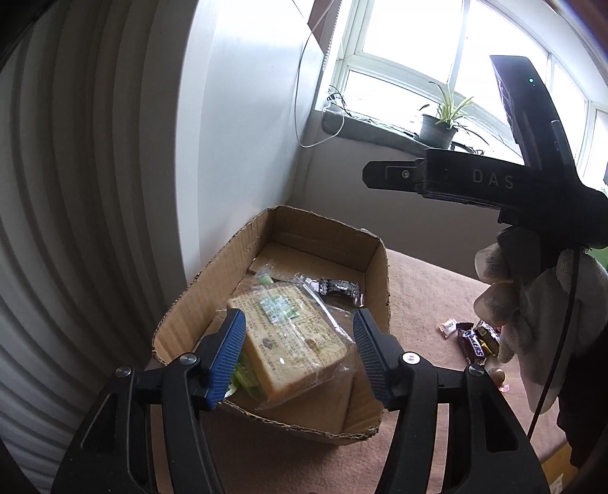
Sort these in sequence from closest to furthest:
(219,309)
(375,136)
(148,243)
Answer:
(148,243), (219,309), (375,136)

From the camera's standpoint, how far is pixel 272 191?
1.767 feet

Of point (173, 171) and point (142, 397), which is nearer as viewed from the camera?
point (142, 397)

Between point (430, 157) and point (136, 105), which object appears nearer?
point (430, 157)

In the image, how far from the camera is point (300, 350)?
0.606ft

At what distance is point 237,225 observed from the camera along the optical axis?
0.36m

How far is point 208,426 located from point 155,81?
0.868 ft

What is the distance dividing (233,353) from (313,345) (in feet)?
0.37

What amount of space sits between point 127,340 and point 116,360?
44 millimetres

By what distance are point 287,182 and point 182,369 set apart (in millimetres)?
676

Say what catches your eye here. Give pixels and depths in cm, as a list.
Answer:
- tabletop [429, 304]: 31.8 cm
- cardboard box [376, 266]: 29.6 cm

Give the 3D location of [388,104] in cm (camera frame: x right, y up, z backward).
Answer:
(57.0, 94.2, -119.3)

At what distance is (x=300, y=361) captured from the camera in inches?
6.89

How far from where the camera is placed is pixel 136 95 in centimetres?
11.5

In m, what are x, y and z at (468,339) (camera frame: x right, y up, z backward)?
(0.238, -0.123, -0.249)

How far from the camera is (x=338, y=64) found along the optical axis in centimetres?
105.5

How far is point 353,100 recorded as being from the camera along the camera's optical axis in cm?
123.4

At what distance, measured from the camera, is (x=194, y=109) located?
14.2cm
